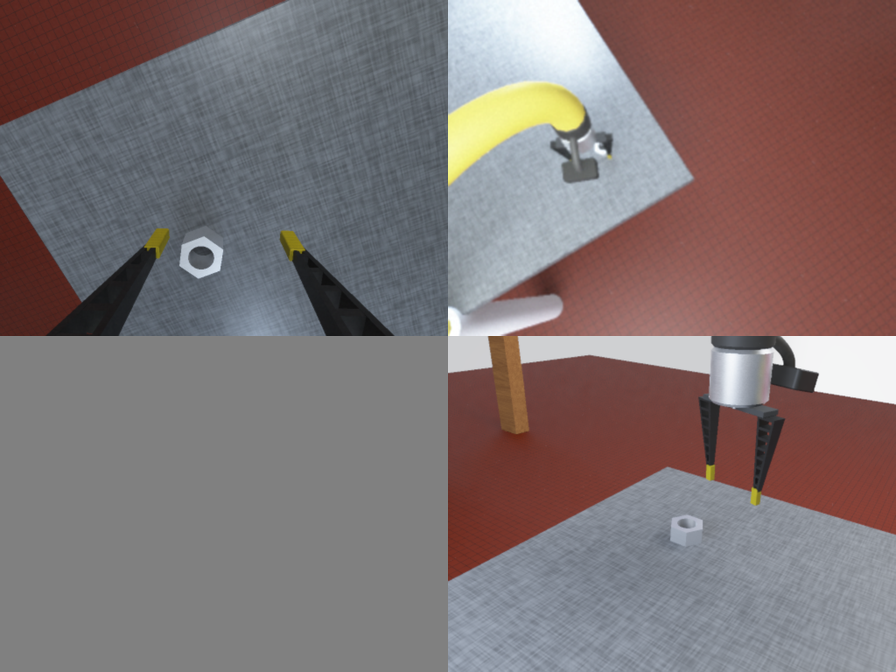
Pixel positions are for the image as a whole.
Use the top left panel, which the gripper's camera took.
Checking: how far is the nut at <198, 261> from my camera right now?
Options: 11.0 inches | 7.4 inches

7.4 inches

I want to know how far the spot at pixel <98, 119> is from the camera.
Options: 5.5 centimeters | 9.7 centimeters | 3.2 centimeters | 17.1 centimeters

17.1 centimeters

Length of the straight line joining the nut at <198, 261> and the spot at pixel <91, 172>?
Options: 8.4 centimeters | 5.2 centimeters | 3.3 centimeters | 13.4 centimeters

13.4 centimeters

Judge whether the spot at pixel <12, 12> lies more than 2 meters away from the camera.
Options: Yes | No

No

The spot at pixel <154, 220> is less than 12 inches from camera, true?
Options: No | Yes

Yes

